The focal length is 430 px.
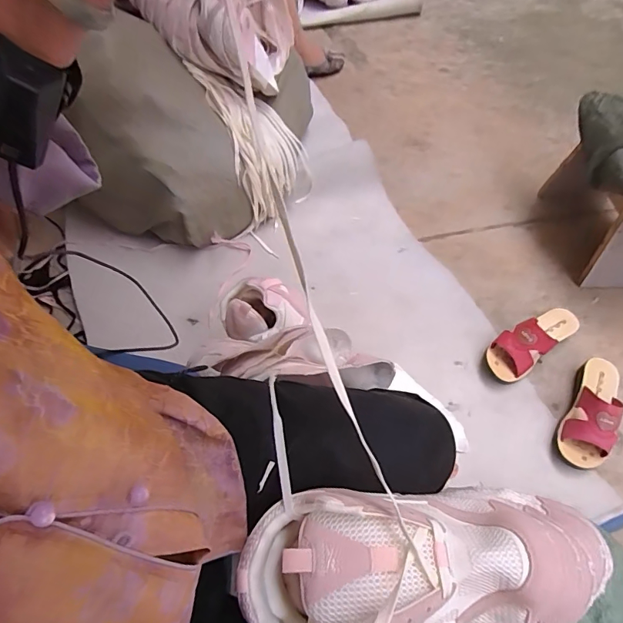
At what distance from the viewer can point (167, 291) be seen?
3.165 ft

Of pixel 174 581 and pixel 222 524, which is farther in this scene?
pixel 222 524

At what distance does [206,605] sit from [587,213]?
115.4cm

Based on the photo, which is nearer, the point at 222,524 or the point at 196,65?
the point at 222,524

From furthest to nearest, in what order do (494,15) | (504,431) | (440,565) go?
(494,15), (504,431), (440,565)

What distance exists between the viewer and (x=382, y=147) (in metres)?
1.244

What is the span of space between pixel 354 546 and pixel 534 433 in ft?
2.012

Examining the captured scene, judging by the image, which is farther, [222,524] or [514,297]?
[514,297]

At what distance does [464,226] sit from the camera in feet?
3.577

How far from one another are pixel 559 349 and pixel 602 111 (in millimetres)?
501

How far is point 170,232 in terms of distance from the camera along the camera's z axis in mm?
951

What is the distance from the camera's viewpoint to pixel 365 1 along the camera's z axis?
1.587 metres

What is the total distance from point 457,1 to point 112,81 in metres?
1.502

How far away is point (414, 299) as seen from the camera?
96.4 centimetres

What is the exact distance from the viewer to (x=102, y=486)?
0.675ft

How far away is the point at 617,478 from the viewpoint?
76.6 cm

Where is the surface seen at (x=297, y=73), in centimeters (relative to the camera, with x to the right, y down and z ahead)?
(-4.0, -63.5, 119.2)

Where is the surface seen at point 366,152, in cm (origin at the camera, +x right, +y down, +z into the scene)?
(14.0, -40.9, 115.0)

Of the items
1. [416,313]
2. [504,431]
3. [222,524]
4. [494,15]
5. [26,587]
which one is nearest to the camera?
[26,587]

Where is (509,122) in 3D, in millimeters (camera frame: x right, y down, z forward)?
(573, -547, 1312)

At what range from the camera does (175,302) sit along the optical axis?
95.3 cm

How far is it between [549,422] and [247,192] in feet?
2.535

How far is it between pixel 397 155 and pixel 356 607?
1157 millimetres
